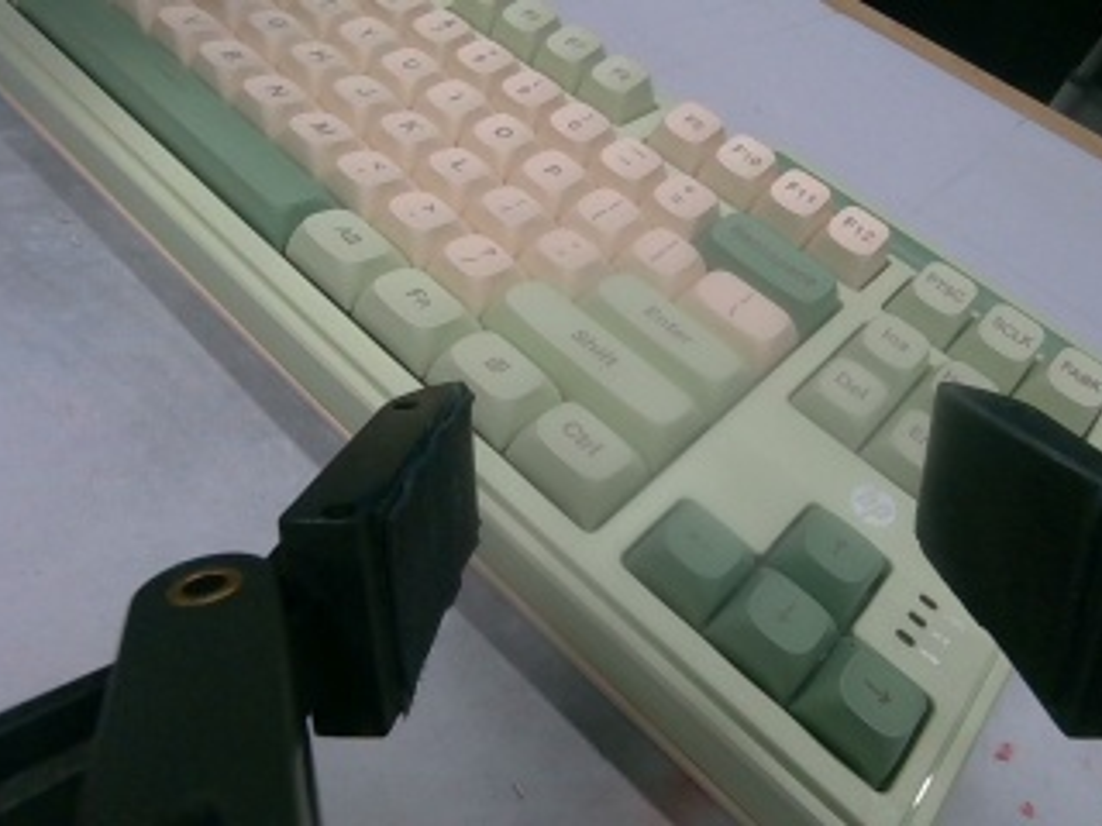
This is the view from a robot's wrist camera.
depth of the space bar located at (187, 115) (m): 0.174
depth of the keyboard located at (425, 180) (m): 0.182
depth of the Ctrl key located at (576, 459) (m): 0.139
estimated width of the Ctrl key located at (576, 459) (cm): 2.3
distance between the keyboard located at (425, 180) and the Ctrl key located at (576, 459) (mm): 89
